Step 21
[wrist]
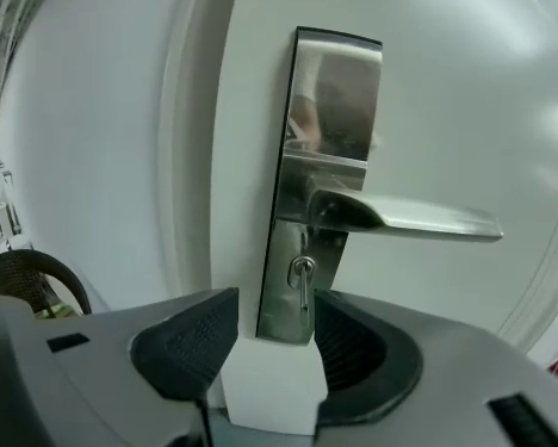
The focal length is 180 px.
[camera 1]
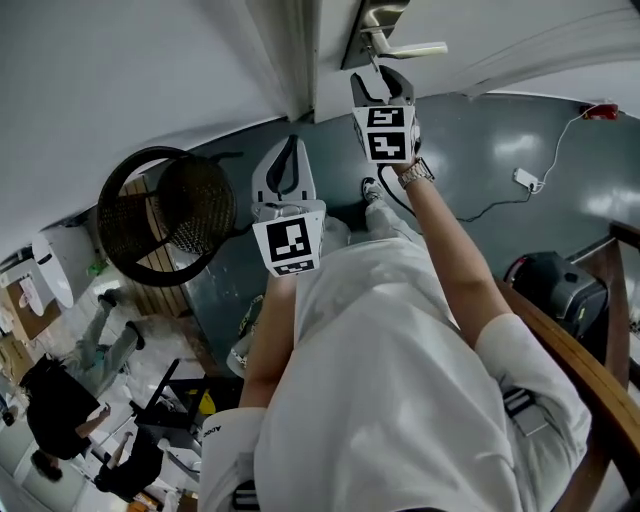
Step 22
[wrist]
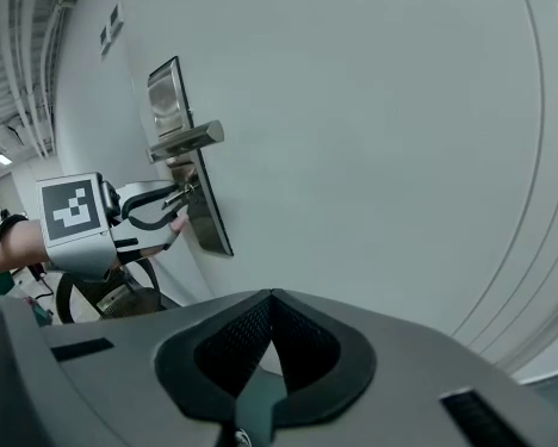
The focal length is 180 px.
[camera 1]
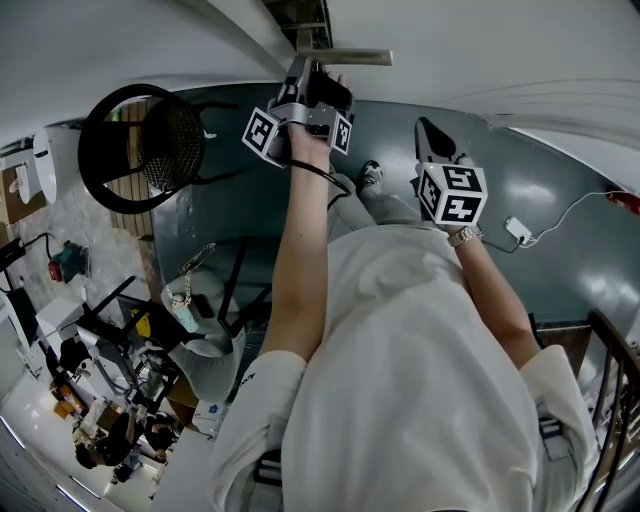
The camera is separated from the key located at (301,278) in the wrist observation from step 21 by 17.2 cm.
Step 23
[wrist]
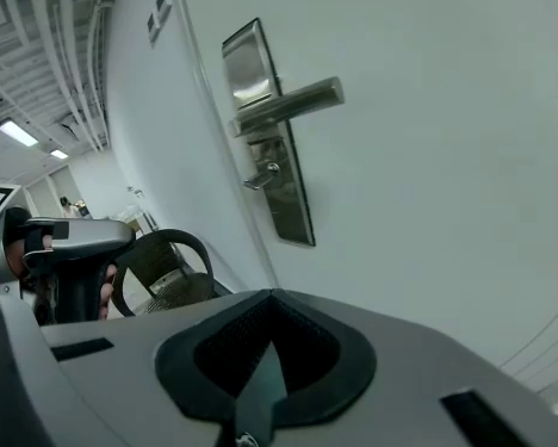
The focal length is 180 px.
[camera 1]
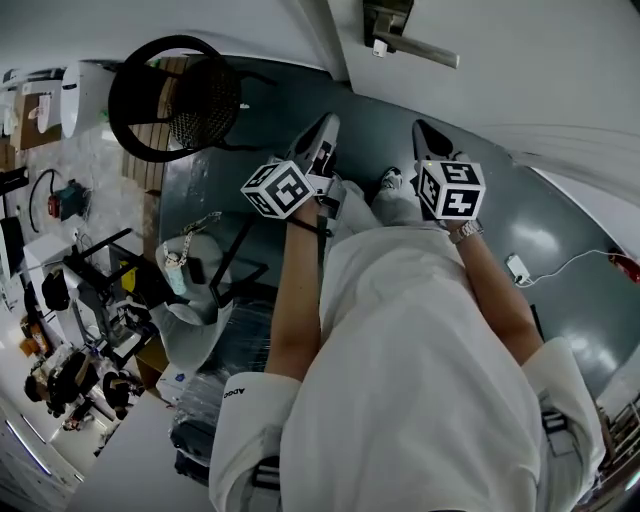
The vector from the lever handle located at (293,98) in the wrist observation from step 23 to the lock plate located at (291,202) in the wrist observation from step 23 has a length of 15.3 cm.
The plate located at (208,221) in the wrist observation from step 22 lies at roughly 29.1 cm from the camera.
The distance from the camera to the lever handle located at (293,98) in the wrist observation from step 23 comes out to 11.9 cm.
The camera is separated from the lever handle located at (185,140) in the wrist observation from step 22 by 15.3 cm.
